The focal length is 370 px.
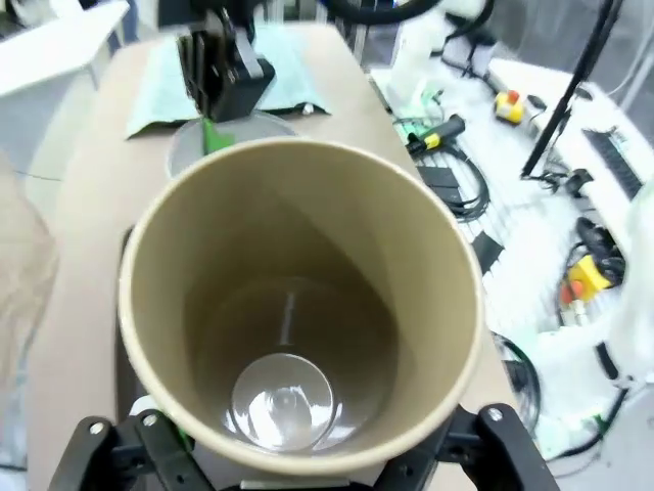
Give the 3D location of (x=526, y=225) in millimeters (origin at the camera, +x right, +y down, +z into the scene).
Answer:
(456, -61, 728)

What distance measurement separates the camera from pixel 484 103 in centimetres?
99.7

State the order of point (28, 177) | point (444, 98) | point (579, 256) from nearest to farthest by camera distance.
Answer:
1. point (579, 256)
2. point (444, 98)
3. point (28, 177)

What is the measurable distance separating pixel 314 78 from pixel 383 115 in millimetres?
178

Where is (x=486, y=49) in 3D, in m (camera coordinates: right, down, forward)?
(1.079, -1.311, 1.972)

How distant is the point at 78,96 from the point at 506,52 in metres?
3.895

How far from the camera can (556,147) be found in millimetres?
831

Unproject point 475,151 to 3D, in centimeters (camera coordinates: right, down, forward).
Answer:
(39.3, -25.5, 85.4)

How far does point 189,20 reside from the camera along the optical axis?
0.189 m

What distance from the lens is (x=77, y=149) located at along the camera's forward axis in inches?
22.13

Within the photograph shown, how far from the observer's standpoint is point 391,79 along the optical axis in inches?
36.25

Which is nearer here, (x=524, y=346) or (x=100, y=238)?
(x=100, y=238)

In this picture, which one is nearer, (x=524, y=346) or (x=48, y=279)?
(x=48, y=279)

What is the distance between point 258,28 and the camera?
810mm

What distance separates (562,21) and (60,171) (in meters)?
4.122

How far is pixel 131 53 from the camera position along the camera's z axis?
76.8 cm

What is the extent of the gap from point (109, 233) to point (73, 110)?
232.6 centimetres

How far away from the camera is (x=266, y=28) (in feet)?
2.658

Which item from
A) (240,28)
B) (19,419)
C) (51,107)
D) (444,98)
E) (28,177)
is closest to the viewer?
(240,28)

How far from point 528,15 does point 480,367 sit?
12.630ft

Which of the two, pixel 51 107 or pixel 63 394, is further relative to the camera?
pixel 51 107

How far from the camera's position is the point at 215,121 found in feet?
0.789

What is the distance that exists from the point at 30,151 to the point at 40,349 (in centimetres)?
218.4
